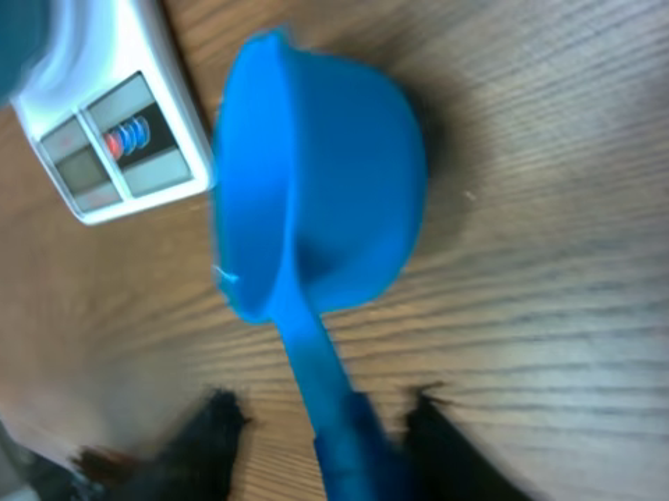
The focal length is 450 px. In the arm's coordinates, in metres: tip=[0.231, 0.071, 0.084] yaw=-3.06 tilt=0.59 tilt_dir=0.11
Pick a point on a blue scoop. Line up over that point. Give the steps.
Blue scoop: pixel (337, 192)
Where the gripper would land: (476, 249)
Error right in the picture ≈ -0.020 m
Error up in the picture ≈ 0.036 m
Picture right, in the arm's axes = (cos(yaw), sin(yaw)) = (cos(-3.06), sin(-3.06)) = (-0.997, -0.082)
Picture up, in the arm's axes = (-sin(yaw), cos(yaw)) = (0.082, -0.997)
Move = error right × picture right + error up × picture up = -0.020 × (-0.997, -0.082) + 0.036 × (0.082, -0.997) = (0.023, -0.034) m
Target = tip + move = (0.231, 0.071) + (0.023, -0.034) = (0.254, 0.037) m
Length of the move = √(0.023² + (-0.034)²) = 0.041 m
Lined up before moving (within 0.02 m)? 0.041 ≥ 0.02, so no
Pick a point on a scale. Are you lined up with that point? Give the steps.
Scale: pixel (105, 109)
Where the gripper would land: (476, 249)
Error right in the picture ≈ -0.195 m
Error up in the picture ≈ 0.036 m
Picture right, in the arm's axes = (cos(yaw), sin(yaw)) = (cos(-3.06), sin(-3.06)) = (-0.997, -0.082)
Picture up, in the arm's axes = (-sin(yaw), cos(yaw)) = (0.082, -0.997)
Move = error right × picture right + error up × picture up = -0.195 × (-0.997, -0.082) + 0.036 × (0.082, -0.997) = (0.197, -0.020) m
Target = tip + move = (0.231, 0.071) + (0.197, -0.020) = (0.428, 0.051) m
Length of the move = √(0.197² + (-0.020)²) = 0.198 m
Lined up (within 0.02 m)? 0.198 ≥ 0.02, so no
